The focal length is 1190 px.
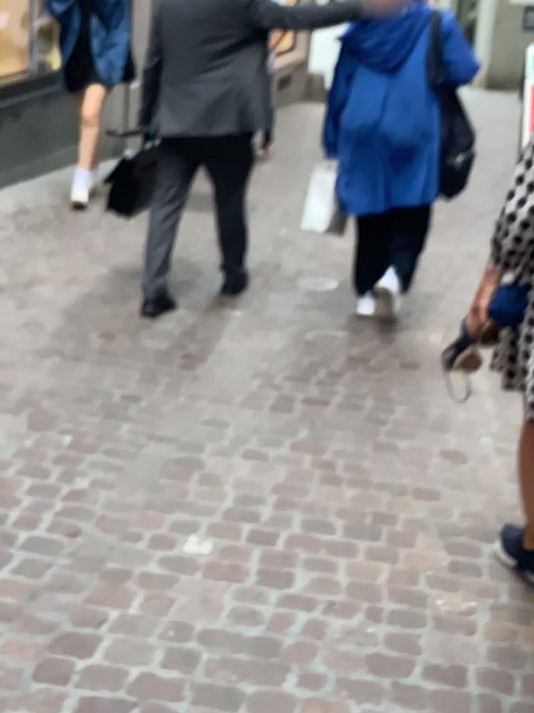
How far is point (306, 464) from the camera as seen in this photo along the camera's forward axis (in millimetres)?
3684

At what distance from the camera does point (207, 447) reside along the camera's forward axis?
3763mm

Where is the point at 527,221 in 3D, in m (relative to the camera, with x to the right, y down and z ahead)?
(0.55, -0.28, 2.49)

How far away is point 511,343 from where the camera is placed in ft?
8.62

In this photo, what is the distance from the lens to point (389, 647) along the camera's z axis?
2.69m

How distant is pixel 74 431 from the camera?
378cm

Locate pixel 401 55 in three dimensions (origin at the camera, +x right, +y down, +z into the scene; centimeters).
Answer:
(54, -122, 481)

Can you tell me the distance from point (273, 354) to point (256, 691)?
94.7 inches

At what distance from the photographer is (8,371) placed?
13.9 feet

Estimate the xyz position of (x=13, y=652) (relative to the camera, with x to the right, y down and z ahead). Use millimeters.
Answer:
(-537, 628, 2534)

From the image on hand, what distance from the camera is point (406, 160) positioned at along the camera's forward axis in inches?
193

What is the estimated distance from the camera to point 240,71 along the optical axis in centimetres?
493

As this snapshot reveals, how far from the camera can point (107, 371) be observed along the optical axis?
4.41 metres
